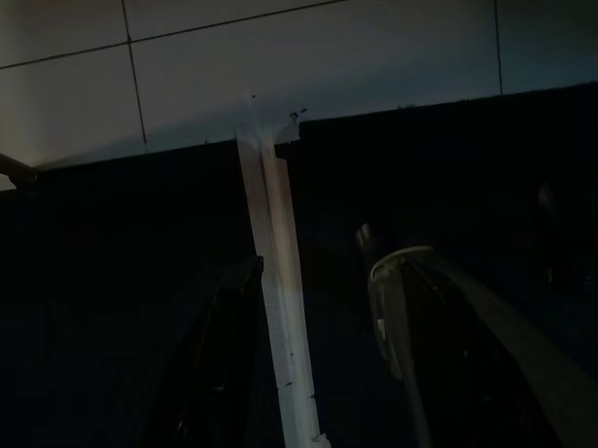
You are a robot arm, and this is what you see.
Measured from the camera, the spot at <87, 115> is 67.9 cm away.
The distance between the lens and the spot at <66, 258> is 70.4 cm.
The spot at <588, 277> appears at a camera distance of 59.9 cm.
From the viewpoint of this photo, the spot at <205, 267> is 67.7 cm away.
